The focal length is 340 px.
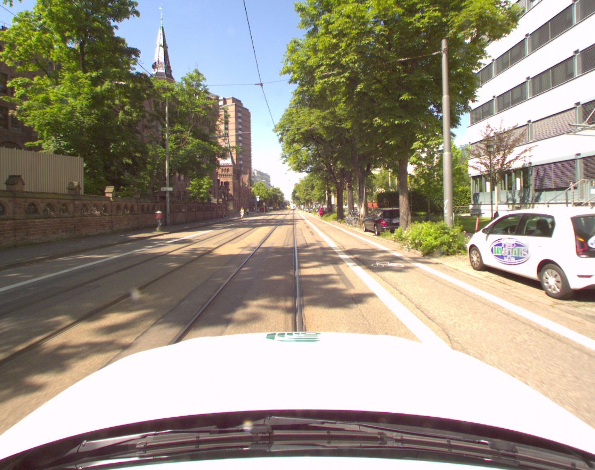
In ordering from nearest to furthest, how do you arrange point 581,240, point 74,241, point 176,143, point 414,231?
point 581,240
point 414,231
point 74,241
point 176,143

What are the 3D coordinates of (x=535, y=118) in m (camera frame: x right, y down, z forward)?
(16.50, -8.06, 23.30)

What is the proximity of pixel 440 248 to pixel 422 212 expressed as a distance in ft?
93.4

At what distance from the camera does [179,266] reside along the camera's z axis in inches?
354

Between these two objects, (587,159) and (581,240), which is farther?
(587,159)

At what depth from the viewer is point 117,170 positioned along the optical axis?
1290 inches

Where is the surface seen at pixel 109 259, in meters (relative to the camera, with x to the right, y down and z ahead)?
(-6.03, 0.75, 10.71)

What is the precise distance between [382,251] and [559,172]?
816 inches

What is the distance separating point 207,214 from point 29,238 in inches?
1131

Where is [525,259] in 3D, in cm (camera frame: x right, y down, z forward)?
(419, 43, 642)

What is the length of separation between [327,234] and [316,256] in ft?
26.7

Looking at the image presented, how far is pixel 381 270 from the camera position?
319 inches

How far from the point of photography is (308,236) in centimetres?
1694

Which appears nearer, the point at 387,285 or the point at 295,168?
the point at 387,285

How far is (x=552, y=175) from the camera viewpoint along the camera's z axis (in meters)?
24.0

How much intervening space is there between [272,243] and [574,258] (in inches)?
395

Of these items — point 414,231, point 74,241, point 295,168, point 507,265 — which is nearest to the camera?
point 507,265

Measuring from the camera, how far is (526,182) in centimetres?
2519

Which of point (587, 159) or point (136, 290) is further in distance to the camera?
point (587, 159)

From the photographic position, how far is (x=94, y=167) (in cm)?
2166

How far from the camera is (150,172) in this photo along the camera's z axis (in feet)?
109

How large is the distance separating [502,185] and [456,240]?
21337mm

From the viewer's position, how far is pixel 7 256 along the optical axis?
11214 mm
